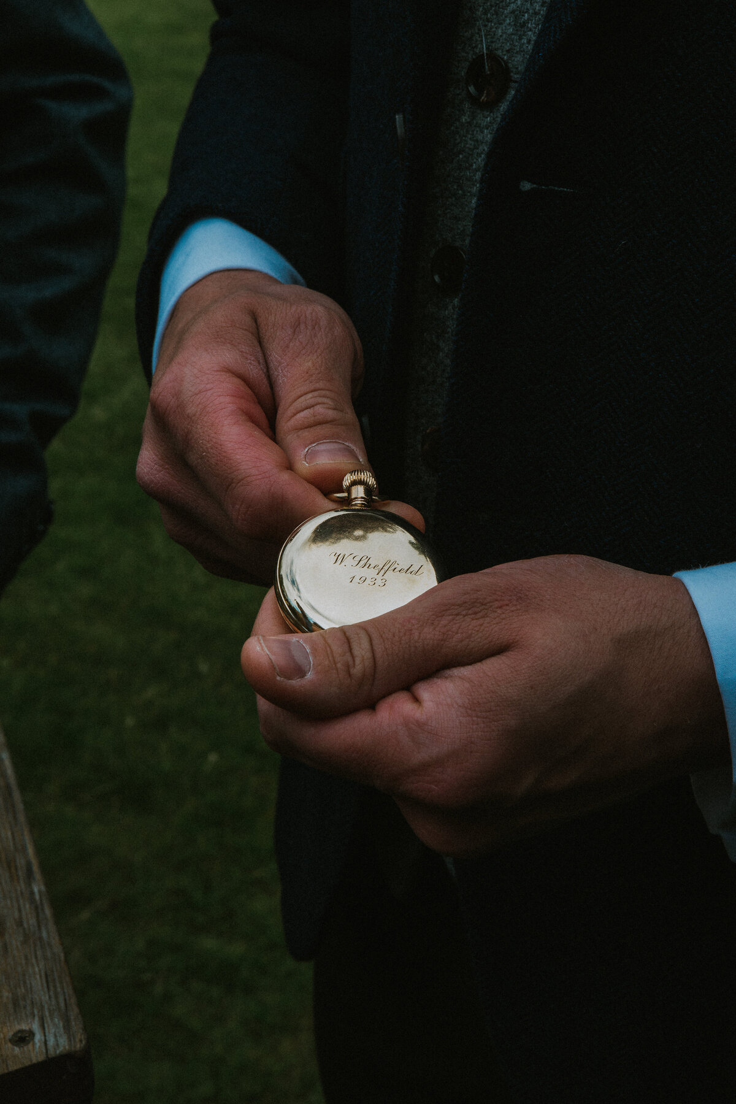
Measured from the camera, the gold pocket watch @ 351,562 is 40.6 centimetres away.
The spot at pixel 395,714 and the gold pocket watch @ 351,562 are 5.8 centimetres apart.
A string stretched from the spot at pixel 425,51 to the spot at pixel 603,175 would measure 8.2 centimetres.
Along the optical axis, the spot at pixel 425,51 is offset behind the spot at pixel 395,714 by 8.1 centimetres.
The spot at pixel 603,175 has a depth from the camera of 41.4 centimetres.
